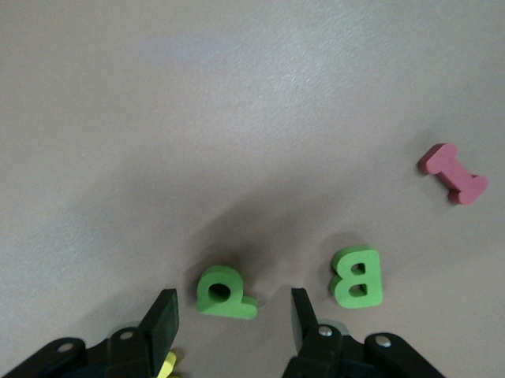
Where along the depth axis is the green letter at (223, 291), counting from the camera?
The depth is 16.3 cm.
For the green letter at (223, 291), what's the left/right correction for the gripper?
0.6 cm to the left, more or less.
